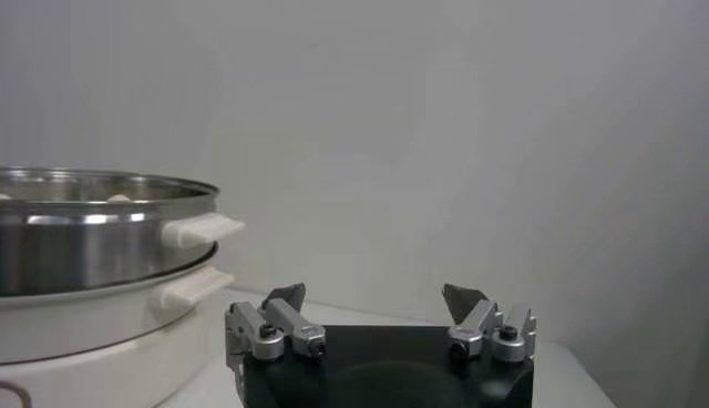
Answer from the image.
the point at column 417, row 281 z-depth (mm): 646
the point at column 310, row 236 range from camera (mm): 672
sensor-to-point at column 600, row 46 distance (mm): 548
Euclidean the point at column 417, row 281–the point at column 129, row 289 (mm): 453
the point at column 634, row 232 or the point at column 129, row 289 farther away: point at column 634, row 232
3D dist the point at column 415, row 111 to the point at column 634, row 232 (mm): 398
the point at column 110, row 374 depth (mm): 325
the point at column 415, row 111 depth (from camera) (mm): 611
